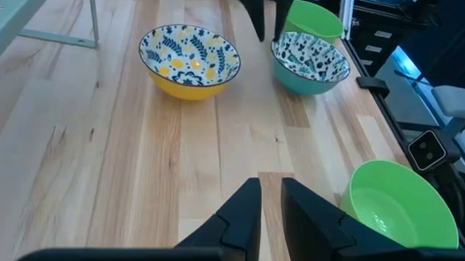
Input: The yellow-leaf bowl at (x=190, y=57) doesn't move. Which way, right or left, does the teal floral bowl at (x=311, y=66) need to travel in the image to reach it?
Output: Left.
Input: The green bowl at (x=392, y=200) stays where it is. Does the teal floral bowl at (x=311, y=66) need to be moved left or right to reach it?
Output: Right.
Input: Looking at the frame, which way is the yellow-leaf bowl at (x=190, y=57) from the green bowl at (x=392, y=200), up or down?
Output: Up.
